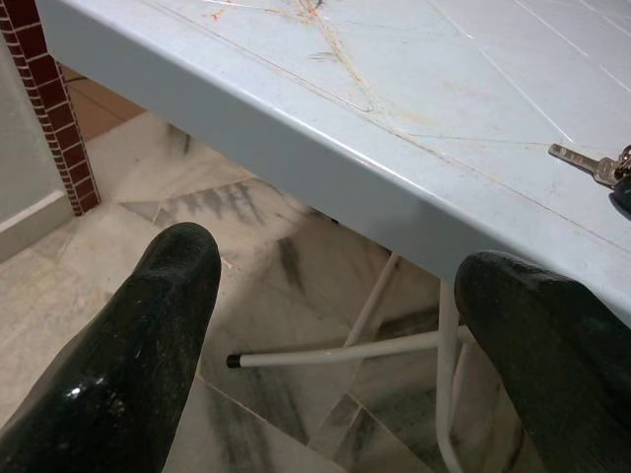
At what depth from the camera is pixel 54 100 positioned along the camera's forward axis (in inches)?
29.29

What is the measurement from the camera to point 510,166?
196mm

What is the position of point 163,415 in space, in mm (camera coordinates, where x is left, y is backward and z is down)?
(26, -67, 31)

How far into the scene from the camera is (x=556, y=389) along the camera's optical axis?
67 millimetres

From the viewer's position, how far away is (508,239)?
16.4 cm

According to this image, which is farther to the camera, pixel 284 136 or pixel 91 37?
pixel 91 37

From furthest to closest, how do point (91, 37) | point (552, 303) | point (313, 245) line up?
point (313, 245), point (91, 37), point (552, 303)

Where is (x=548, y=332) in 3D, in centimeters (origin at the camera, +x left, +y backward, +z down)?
(-4.0, -6.8, 1.7)

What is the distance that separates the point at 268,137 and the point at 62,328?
0.804 meters

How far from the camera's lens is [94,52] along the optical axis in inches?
8.43

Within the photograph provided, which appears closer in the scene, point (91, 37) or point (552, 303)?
point (552, 303)

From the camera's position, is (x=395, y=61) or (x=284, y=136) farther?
(x=395, y=61)

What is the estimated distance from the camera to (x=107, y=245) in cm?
90.6

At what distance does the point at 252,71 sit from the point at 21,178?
81.3cm

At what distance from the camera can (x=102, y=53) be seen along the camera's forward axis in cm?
21.2

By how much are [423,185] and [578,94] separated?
183 mm

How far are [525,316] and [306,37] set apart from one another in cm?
20.8

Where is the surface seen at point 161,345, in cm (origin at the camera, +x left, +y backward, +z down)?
(2.5, -6.4, 1.8)

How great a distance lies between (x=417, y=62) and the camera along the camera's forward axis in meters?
0.244

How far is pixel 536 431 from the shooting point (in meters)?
0.073

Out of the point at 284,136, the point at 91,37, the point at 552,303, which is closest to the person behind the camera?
the point at 552,303

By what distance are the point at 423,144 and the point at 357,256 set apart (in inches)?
33.64

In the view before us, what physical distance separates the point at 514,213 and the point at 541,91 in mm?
136
